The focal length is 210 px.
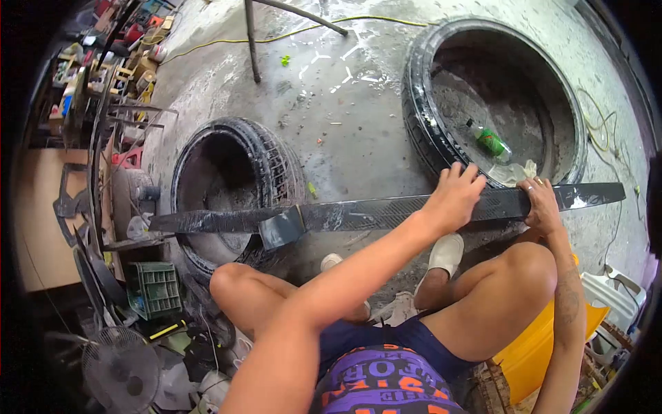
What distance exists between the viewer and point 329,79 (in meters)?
0.74

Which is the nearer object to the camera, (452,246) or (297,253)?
(452,246)

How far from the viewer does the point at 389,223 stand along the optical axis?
40.9cm

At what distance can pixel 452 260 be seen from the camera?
586mm

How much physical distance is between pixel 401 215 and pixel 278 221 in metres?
0.27

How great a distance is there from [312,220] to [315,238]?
31.5cm

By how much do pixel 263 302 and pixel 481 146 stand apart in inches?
30.80

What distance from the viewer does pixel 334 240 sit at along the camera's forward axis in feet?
2.42

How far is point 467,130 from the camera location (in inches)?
23.73

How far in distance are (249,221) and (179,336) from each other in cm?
119.8

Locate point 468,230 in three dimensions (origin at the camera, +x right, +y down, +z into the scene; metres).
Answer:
(0.425, 0.081, 0.611)

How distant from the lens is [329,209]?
44.8 centimetres

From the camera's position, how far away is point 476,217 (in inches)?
13.94

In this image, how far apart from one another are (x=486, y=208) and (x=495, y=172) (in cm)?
35.8

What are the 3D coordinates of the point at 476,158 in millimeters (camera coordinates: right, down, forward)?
(463, -163, 606)

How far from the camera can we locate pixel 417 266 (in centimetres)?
66.9

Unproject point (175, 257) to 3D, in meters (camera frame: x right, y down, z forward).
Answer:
(-1.112, 0.343, 1.065)

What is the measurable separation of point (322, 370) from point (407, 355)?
20.4 cm

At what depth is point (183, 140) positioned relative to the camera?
0.97m

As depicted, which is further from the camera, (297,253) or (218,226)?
(297,253)
